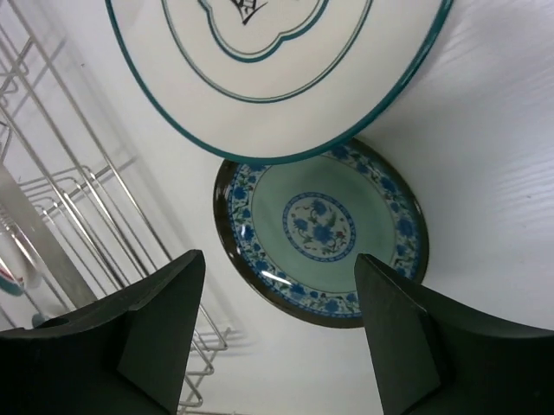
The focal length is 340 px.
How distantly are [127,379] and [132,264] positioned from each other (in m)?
0.32

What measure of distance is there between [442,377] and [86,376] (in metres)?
0.07

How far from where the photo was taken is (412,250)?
19.7cm

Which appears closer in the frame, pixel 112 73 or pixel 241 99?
pixel 241 99

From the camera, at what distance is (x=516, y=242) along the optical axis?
0.18m

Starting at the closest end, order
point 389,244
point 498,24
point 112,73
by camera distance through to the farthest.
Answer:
point 498,24
point 389,244
point 112,73

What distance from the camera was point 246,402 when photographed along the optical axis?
1.284ft

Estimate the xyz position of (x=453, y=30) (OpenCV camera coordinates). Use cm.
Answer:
(7.7, -8.2, 15.2)

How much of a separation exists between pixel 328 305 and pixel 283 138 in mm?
129

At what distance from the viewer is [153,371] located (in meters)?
0.09

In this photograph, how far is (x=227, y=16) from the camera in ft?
0.65

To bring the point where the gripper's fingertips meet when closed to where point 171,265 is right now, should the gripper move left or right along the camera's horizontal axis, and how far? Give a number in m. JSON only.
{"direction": "left", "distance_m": 0.038}

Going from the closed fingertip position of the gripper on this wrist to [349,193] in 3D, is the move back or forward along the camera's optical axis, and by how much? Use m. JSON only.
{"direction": "forward", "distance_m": 0.059}

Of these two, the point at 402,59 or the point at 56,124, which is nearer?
the point at 402,59

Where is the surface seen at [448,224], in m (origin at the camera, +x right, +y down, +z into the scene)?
(0.093, 0.007, 0.191)

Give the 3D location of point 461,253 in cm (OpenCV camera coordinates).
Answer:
(10.3, 2.4, 19.5)

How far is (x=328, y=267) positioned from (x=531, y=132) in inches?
5.57

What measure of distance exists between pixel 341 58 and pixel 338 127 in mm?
37

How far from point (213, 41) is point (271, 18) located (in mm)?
43

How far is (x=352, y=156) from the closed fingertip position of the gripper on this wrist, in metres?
0.08

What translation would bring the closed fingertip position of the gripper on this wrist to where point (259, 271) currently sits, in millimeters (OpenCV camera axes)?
(-16, 25, 118)

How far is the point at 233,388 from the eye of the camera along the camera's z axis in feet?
1.28

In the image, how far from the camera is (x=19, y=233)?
0.698 feet

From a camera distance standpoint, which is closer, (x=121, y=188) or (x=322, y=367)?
(x=322, y=367)

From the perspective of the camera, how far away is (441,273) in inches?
8.12

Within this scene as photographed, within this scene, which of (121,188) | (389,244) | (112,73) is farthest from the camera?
(121,188)

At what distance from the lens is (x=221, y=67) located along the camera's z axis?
215 mm
